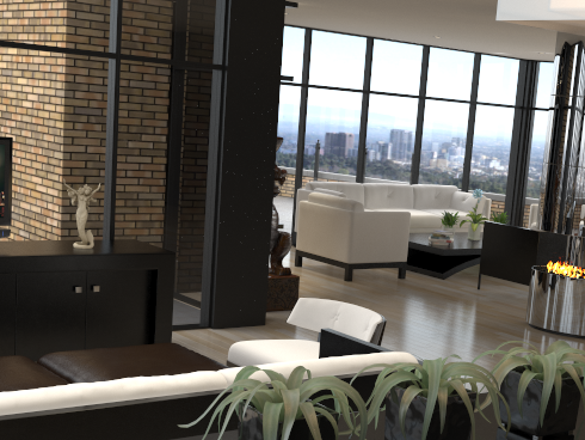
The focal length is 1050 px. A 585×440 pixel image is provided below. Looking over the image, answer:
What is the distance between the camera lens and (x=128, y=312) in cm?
734

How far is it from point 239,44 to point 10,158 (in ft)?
6.88

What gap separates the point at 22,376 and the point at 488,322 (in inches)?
213

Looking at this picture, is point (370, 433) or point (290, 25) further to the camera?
point (290, 25)

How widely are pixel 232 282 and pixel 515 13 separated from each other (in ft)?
20.8

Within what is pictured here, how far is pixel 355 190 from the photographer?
45.1 feet

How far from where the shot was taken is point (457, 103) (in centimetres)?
1506

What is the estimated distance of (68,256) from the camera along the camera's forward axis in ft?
22.8

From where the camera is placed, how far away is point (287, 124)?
13487mm

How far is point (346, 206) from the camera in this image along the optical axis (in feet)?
37.0

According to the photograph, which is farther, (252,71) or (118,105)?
(252,71)

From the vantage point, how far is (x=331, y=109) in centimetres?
1384

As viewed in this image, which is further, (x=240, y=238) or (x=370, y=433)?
(x=240, y=238)

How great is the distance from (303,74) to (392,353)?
9.33m

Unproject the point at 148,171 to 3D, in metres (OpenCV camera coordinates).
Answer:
(-1.06, -0.35, 8.07)

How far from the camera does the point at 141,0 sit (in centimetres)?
788

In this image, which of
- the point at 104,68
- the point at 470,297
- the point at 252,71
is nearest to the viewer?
the point at 104,68

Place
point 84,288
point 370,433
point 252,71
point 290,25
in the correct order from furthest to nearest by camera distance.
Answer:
point 290,25 > point 252,71 > point 84,288 > point 370,433

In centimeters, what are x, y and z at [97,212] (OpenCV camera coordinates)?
(-140, -5, 789)

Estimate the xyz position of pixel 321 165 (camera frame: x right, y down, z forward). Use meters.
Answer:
(0.39, -0.70, 13.87)

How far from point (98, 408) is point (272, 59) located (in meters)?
5.17

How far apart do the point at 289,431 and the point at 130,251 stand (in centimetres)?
537

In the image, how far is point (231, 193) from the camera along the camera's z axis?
27.5 feet
